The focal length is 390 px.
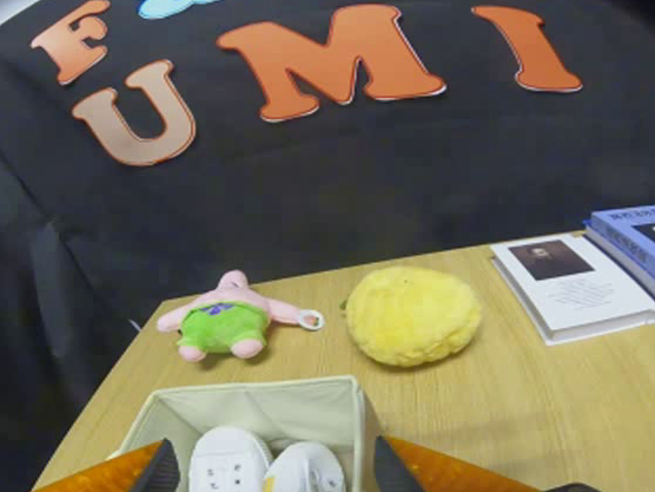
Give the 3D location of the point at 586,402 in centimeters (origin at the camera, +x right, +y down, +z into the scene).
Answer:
(28.3, 16.7, 30.8)

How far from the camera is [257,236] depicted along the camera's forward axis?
2.806ft

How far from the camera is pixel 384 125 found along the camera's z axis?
0.715 metres

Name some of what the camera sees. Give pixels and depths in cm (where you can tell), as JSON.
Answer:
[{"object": "storage box", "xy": [263, 411], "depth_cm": 28.5}, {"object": "light wooden desk", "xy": [604, 405]}]

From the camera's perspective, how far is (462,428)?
1.088ft

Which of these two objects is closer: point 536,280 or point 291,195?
point 536,280

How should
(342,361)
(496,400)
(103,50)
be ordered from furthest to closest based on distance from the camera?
1. (103,50)
2. (342,361)
3. (496,400)

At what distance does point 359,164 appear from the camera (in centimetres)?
75.9

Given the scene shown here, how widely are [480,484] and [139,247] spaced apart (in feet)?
3.131

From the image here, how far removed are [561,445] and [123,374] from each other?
2.246 ft

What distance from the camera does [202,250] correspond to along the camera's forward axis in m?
0.884

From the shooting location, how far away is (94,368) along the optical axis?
0.934 metres

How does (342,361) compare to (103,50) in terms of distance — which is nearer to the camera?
(342,361)

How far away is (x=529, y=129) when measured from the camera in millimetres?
679

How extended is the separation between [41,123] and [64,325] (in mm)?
637

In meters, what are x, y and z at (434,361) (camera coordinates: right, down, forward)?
(0.134, 0.155, 0.438)

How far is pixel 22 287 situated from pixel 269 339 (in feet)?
2.441

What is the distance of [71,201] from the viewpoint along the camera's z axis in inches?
32.45
